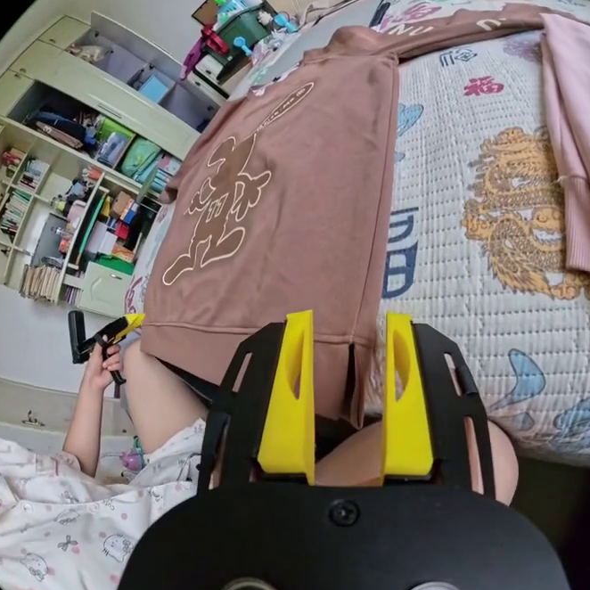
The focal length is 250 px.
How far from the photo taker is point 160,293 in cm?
71.2

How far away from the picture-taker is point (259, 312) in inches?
14.35

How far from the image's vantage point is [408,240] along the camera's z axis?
0.265 meters

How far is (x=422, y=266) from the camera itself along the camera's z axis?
0.243 metres

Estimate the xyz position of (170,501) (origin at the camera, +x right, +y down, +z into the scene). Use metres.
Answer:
(-0.269, 0.384, 0.365)

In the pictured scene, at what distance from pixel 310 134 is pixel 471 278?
397mm

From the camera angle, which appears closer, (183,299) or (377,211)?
(377,211)

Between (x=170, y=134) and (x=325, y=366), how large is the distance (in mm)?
4071

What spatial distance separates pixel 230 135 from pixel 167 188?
52.1 cm

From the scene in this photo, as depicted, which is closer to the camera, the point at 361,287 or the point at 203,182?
the point at 361,287

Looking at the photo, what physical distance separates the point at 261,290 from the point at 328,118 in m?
0.350

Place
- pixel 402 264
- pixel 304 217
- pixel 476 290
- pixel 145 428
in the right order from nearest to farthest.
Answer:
pixel 476 290
pixel 402 264
pixel 304 217
pixel 145 428

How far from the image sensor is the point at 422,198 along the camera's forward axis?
271 millimetres

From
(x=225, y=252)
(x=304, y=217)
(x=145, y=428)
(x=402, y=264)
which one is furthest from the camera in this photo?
(x=145, y=428)

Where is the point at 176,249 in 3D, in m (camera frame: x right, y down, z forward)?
(-0.358, -0.138, 0.730)

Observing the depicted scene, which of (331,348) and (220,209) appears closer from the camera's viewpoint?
(331,348)

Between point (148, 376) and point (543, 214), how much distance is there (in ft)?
3.284

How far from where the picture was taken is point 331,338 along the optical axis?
27.2 centimetres

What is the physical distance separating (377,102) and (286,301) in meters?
0.383

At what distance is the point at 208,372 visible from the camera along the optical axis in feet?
1.363

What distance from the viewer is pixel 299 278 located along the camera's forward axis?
334mm

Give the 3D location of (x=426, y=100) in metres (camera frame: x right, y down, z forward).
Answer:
(0.196, -0.334, 0.314)

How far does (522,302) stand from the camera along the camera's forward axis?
16.3cm
